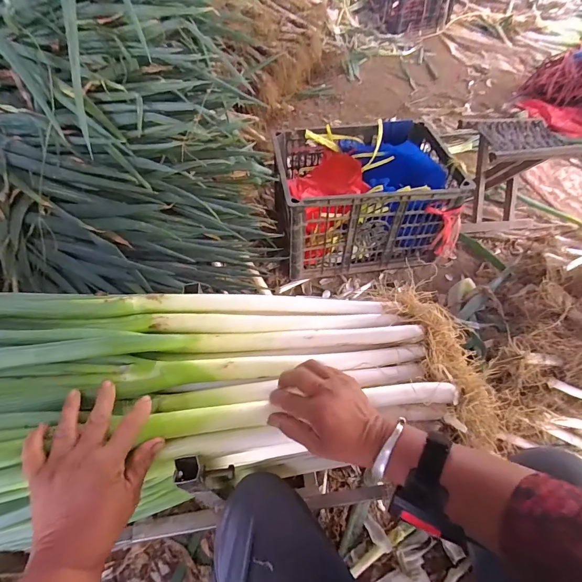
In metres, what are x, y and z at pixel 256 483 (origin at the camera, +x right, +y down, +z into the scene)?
(-0.044, 0.240, 0.442)

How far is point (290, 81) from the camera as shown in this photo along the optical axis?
1.725m

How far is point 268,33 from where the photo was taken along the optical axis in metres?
1.575

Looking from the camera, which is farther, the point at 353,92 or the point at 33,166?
the point at 353,92

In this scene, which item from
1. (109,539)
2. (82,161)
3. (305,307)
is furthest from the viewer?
(82,161)

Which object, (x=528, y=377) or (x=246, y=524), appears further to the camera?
(x=528, y=377)

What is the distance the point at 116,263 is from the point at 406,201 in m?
0.694

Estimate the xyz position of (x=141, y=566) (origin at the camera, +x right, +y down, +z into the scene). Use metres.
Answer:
(-0.279, 0.516, 0.662)

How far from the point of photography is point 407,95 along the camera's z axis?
189.8 centimetres

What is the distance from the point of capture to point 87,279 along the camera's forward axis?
73.6 cm

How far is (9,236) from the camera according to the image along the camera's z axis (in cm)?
71.2

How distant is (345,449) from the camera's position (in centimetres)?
35.1

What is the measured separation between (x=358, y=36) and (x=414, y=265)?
1930 millimetres

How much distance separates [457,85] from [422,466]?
7.207ft

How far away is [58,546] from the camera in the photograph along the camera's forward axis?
0.934 feet

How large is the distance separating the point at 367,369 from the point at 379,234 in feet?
2.063

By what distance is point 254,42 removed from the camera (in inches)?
59.25

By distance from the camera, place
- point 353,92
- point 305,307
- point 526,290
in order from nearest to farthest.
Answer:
point 305,307, point 526,290, point 353,92

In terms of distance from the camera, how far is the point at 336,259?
1056mm

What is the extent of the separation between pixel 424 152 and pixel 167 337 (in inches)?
37.45

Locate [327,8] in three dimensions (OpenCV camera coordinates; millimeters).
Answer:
(237, -1843, 2304)

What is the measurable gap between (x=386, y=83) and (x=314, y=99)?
19.12 inches
